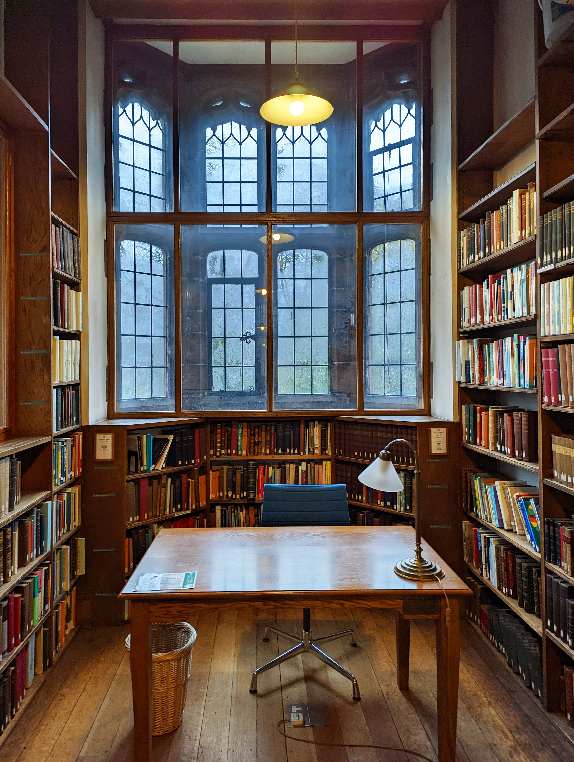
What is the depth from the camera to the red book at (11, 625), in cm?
264.8
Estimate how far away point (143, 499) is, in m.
4.031
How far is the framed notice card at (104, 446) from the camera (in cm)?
382.0
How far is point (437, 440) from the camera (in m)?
3.938
